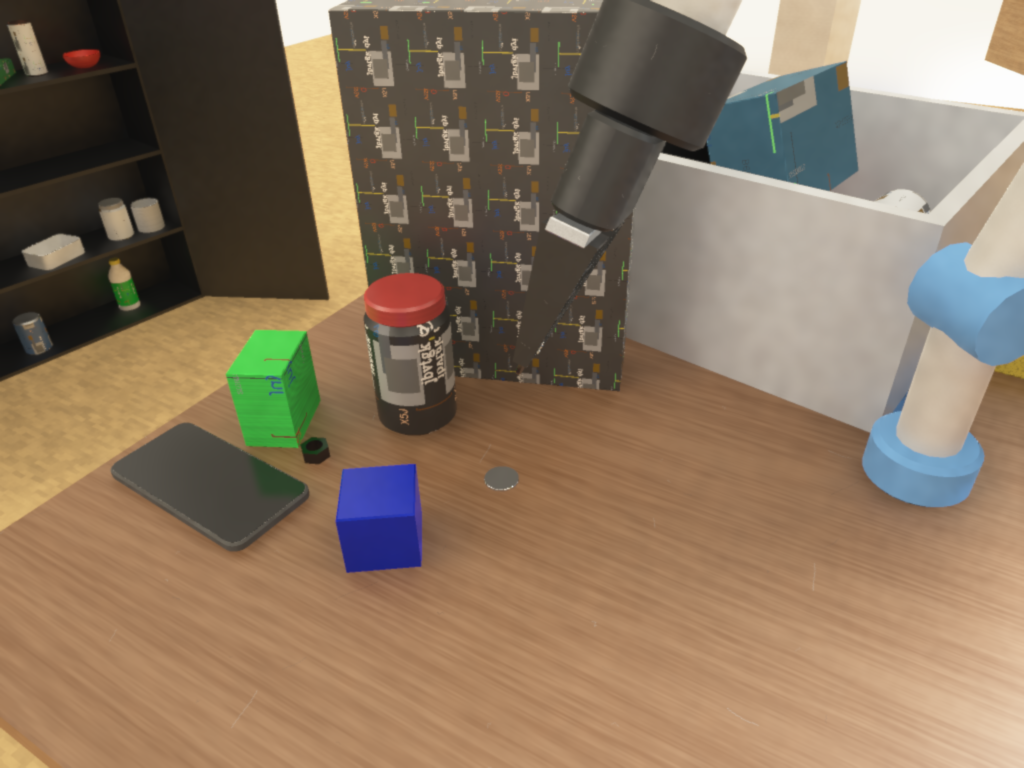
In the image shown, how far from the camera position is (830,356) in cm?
57.7

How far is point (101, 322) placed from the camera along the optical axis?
247.6 cm

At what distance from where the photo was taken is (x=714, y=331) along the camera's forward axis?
63.6cm

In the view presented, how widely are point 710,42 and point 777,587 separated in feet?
1.041

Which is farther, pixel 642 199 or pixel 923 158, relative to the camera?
pixel 923 158

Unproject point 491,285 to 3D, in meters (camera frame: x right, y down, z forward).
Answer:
(-0.016, -0.077, 0.599)

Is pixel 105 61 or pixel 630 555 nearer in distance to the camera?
pixel 630 555

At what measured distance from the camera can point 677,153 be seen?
0.749 meters

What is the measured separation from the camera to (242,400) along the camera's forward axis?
1.836ft

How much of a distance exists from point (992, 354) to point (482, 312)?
1.150ft

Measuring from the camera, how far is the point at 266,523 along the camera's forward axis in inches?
20.01

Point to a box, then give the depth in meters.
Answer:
(476, 170), 0.547 meters

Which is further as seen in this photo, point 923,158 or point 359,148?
point 923,158

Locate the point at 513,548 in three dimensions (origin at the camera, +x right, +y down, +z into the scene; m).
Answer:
(0.001, 0.107, 0.495)

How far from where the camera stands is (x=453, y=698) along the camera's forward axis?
0.409 m

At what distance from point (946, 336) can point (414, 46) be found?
1.264 ft

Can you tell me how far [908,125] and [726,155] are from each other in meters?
0.236

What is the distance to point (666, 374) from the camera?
2.145 feet
